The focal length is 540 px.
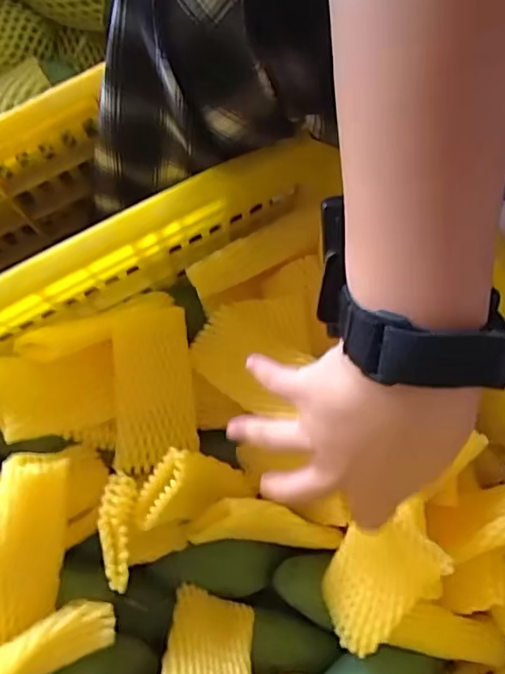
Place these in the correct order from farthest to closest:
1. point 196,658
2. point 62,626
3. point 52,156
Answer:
1. point 52,156
2. point 196,658
3. point 62,626

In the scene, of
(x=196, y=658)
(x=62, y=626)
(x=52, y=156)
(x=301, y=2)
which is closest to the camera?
(x=301, y=2)

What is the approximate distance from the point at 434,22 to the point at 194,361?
0.256 metres

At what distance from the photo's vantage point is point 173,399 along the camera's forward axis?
38.3 cm

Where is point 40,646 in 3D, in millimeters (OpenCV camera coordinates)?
(-121, 174, 308)

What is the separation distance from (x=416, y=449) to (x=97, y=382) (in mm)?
217

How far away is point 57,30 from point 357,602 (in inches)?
20.14

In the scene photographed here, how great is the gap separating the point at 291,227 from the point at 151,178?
0.360 feet

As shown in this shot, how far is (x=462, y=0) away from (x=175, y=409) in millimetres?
287

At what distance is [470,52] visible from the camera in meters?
0.207

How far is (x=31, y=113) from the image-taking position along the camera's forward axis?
353 millimetres

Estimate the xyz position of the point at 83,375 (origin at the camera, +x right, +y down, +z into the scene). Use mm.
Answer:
(-113, 25, 355)

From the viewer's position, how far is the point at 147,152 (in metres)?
0.366

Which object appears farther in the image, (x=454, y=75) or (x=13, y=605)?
(x=13, y=605)

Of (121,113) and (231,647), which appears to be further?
(231,647)

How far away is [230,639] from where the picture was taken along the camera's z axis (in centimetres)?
37.7

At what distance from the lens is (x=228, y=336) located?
1.263ft

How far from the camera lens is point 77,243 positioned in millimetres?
328

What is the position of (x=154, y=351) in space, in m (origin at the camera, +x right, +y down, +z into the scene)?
(-0.070, 0.010, 0.377)

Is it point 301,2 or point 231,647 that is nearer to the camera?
point 301,2

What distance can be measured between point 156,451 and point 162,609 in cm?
12.9

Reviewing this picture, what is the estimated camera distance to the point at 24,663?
0.302m

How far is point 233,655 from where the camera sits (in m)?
0.366
